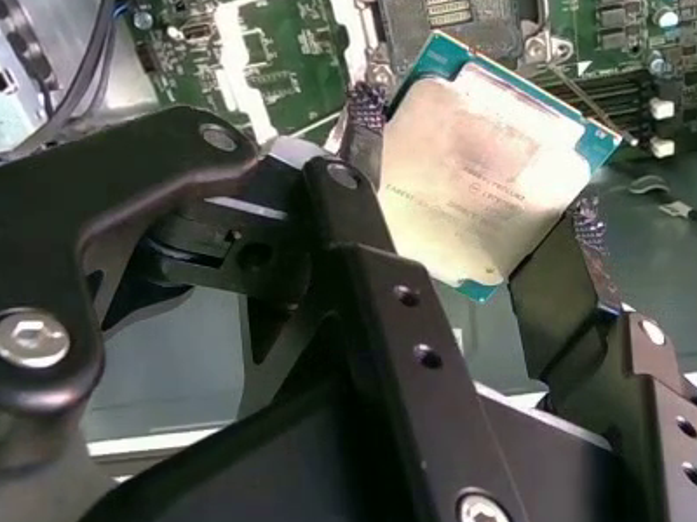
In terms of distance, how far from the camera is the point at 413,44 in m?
0.30

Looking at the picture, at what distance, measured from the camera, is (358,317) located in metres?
0.08

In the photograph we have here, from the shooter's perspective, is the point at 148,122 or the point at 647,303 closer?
the point at 148,122

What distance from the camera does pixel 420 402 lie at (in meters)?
0.07

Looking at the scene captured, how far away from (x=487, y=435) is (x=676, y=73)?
0.28 meters

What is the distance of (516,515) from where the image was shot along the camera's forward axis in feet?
0.21

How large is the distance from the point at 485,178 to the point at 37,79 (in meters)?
0.28

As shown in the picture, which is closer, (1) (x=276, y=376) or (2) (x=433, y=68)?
(1) (x=276, y=376)

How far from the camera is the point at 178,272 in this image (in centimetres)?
10.3

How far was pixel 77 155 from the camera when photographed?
89 millimetres

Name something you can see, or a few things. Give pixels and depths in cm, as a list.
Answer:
- cpu (483, 178): 14.0 cm

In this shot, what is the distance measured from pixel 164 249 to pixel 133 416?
0.18 meters

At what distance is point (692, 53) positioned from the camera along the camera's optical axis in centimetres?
29.2

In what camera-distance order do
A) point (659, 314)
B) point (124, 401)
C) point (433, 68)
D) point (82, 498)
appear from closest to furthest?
point (82, 498) → point (433, 68) → point (659, 314) → point (124, 401)

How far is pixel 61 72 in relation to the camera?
1.143ft

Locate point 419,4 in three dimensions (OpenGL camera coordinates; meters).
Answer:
(0.030, 0.110, -0.291)

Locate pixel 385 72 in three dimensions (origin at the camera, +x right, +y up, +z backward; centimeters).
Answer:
(1.7, 8.5, -30.8)

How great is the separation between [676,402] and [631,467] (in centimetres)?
1.6
